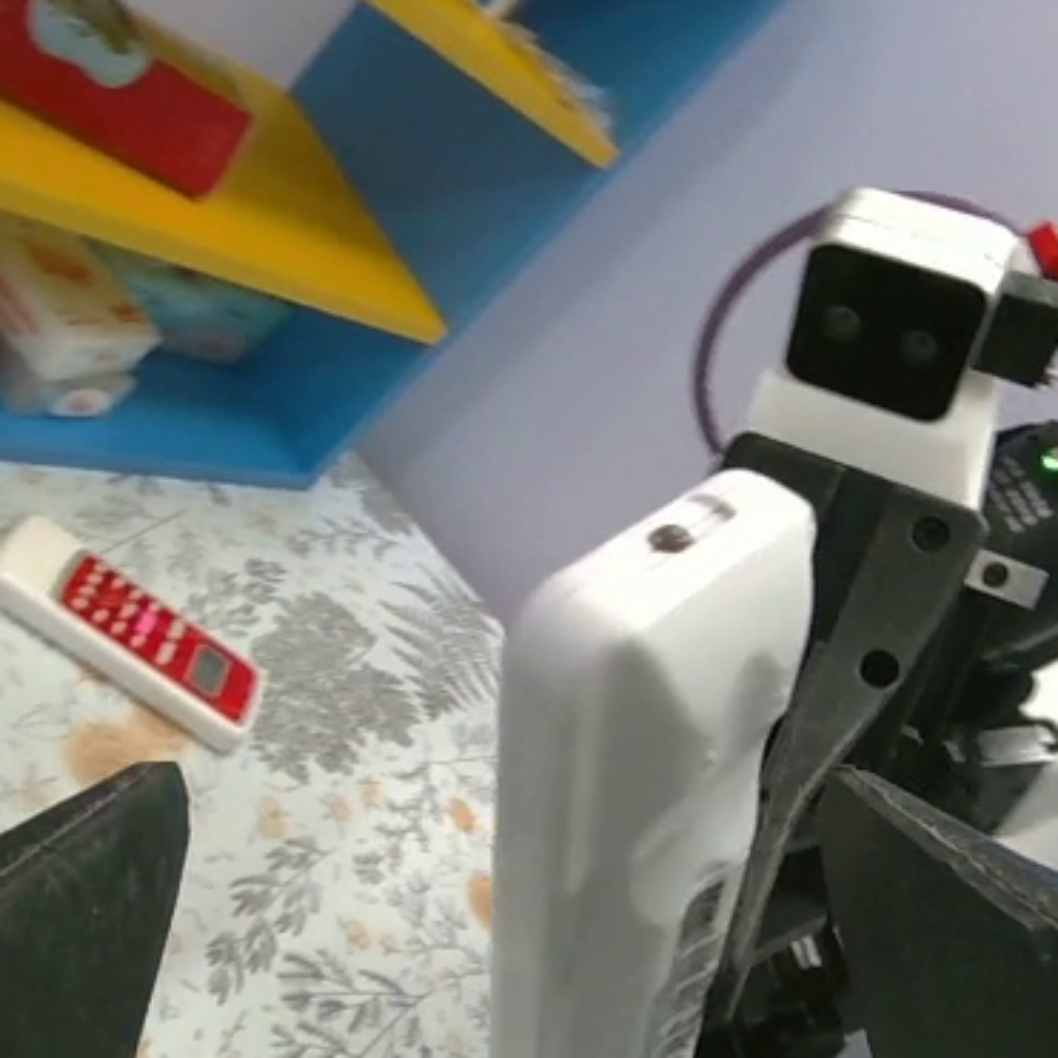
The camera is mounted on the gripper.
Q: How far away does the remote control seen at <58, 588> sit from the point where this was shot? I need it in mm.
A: The depth is 474 millimeters.
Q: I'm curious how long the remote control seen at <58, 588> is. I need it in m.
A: It comes to about 0.129 meters.
